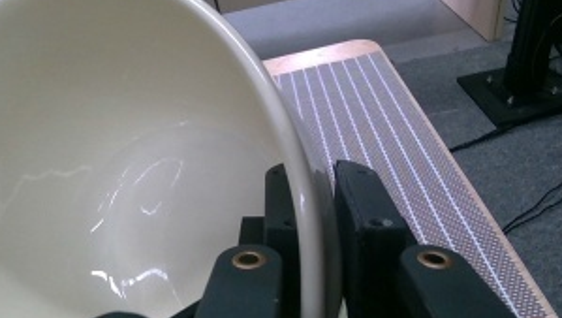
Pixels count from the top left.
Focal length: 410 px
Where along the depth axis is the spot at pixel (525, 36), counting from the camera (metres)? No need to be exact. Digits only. 1.22
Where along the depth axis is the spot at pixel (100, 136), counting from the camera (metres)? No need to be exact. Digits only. 0.18
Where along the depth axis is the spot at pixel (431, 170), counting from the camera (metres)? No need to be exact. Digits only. 0.27
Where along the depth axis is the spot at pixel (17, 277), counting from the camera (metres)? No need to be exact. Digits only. 0.17
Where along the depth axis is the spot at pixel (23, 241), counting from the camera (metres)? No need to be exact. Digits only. 0.17
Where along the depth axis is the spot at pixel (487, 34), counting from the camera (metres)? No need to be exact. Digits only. 1.68
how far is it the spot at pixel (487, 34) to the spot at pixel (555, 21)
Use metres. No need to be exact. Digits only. 0.51
